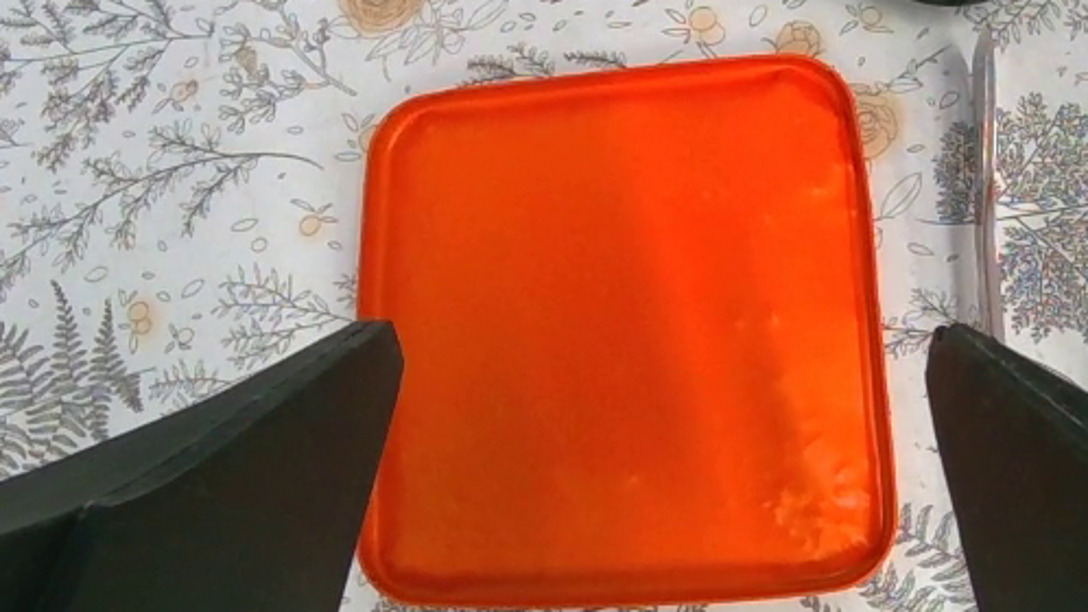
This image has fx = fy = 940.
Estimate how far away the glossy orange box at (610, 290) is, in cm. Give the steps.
Real size: about 19.1 cm
Opposite edges: (595, 75), (632, 605)
Size in pixels = sqrt((632 - 595)^2 + (605 - 75)^2) = 531 px
Distance from the camera = focal length * real size / size in pixels = 940 * 19.1 / 531 = 33.8 cm
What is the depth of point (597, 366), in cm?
33.5
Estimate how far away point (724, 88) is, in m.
0.35
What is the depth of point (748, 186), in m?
0.34
